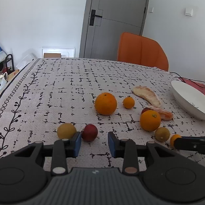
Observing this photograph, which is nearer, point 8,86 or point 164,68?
point 8,86

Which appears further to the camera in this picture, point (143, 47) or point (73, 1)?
point (73, 1)

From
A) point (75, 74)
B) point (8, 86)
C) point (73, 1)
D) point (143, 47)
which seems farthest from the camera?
point (73, 1)

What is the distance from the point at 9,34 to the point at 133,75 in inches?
70.77

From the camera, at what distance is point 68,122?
194 mm

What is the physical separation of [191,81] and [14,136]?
2.992 ft

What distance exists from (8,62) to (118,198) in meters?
1.94

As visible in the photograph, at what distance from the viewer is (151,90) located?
0.31m

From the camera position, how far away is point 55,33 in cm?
137.4

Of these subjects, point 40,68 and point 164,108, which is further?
point 40,68

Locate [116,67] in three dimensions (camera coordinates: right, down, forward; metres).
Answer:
(0.054, -0.137, 0.465)

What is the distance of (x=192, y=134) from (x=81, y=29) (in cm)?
167.3

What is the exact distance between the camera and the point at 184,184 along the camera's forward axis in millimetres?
41

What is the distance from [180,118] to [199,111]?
2.37 inches

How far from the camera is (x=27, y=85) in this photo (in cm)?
26.3

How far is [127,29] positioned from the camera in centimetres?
154.1

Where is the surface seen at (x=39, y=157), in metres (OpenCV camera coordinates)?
(-0.043, 0.038, 0.070)

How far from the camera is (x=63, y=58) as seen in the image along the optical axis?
0.48 metres

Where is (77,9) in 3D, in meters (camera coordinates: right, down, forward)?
(-0.304, -1.215, 1.247)

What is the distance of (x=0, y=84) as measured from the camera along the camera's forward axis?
110.7cm

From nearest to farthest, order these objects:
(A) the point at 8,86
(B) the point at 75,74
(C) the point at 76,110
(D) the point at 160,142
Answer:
(D) the point at 160,142, (C) the point at 76,110, (A) the point at 8,86, (B) the point at 75,74

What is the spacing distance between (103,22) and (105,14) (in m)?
0.14

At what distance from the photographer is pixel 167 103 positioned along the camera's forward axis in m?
0.31
